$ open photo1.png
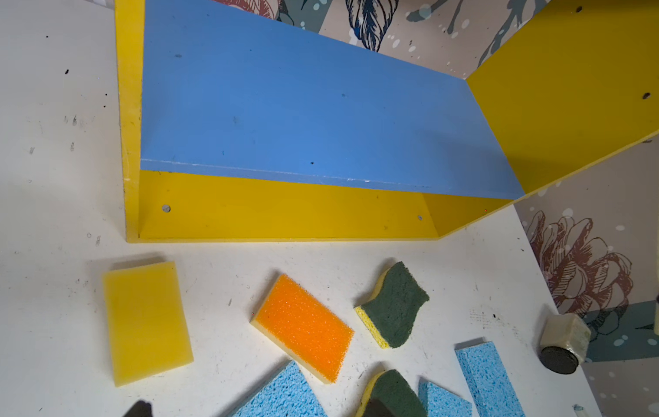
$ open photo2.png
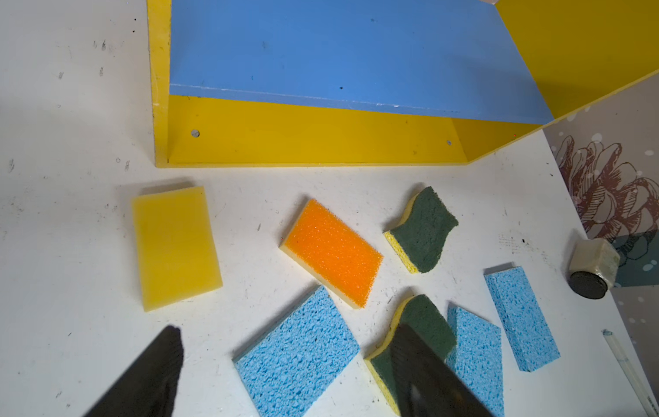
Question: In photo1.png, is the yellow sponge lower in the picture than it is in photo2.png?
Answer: Yes.

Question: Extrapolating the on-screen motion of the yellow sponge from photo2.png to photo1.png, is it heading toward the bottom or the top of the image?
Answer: The bottom.

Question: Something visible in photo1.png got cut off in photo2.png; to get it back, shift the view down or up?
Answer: Up.

